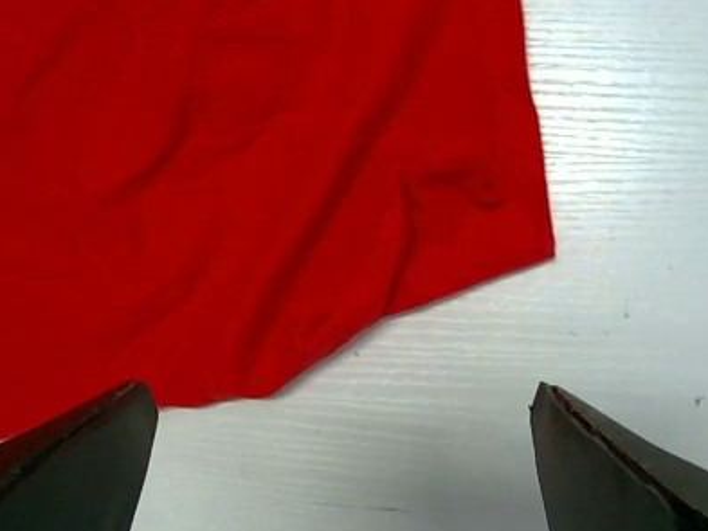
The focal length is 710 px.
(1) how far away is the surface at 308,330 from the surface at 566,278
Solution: 9.9 cm.
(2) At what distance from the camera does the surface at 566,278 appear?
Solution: 25.9 cm.
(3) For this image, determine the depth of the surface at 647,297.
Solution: 25.4 cm.
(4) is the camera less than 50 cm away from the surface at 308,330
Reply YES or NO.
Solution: YES.
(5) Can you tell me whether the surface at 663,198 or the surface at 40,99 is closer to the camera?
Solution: The surface at 663,198.
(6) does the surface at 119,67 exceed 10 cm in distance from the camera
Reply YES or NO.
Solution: YES.
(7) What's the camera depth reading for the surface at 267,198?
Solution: 28.0 cm.
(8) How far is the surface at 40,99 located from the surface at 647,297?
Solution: 25.4 cm.
